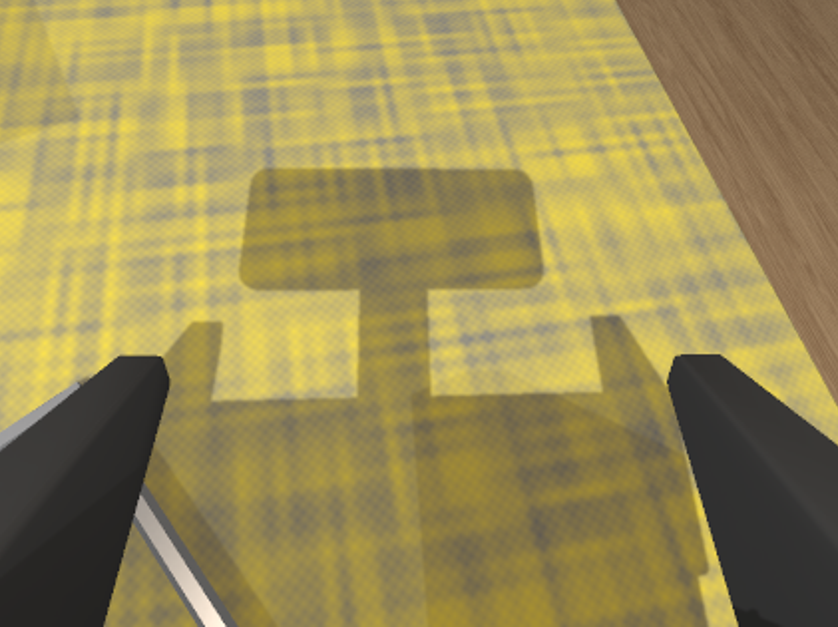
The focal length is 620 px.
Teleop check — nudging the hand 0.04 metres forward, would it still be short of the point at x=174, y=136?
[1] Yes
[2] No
[1] Yes
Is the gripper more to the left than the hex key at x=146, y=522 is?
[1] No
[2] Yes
[1] No
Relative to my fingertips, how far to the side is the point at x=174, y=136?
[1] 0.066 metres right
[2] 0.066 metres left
[2] 0.066 metres left
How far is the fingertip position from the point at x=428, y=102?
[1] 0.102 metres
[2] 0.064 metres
[1] 0.102 metres
